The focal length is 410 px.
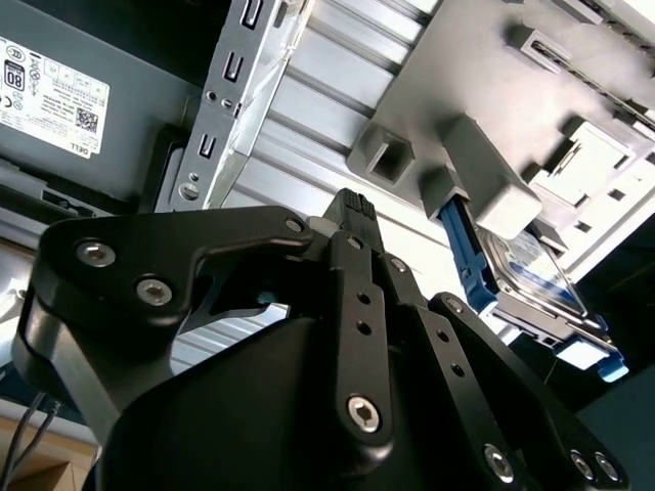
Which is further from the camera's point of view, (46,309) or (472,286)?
(472,286)

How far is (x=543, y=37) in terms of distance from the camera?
27.6 cm

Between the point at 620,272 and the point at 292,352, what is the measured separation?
64.47 inches

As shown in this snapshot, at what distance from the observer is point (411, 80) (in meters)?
0.321

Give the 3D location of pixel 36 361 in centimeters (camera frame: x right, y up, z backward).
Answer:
(-5.7, -2.3, -7.9)

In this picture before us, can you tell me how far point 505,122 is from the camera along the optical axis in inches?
13.14

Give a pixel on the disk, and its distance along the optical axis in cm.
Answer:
(532, 275), 28.1 cm

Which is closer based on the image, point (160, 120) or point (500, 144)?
point (160, 120)

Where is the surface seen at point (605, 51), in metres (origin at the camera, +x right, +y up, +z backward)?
(0.209, 0.144, -0.300)

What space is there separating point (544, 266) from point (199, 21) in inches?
11.93

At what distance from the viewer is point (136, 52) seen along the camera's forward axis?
0.181 meters

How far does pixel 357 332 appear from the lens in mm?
83

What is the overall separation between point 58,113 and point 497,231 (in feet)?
0.782

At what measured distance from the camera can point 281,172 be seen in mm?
377

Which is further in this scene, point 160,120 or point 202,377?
point 160,120

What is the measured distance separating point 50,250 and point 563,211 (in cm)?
40.9

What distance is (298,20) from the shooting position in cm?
24.7

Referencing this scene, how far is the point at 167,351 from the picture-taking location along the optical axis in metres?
0.074
